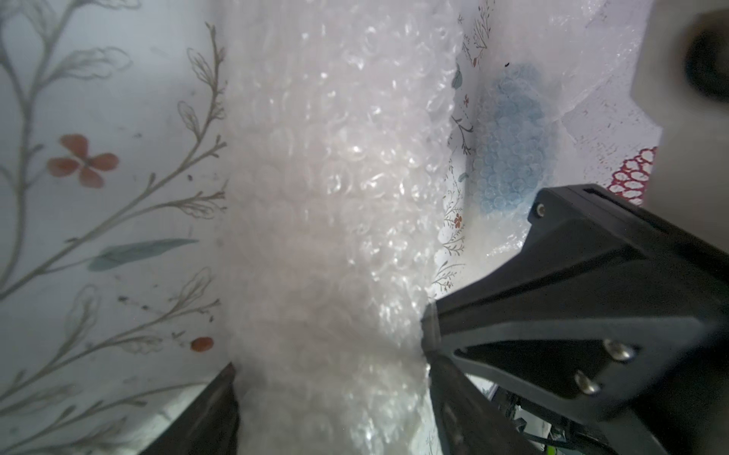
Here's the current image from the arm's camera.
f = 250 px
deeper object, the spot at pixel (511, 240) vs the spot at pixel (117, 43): spot at pixel (511, 240)
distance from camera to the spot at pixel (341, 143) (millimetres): 67
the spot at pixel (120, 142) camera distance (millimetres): 75
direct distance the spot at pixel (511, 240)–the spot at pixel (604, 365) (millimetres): 145
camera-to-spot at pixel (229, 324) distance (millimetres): 96
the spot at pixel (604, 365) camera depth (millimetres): 82
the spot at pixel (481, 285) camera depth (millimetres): 103
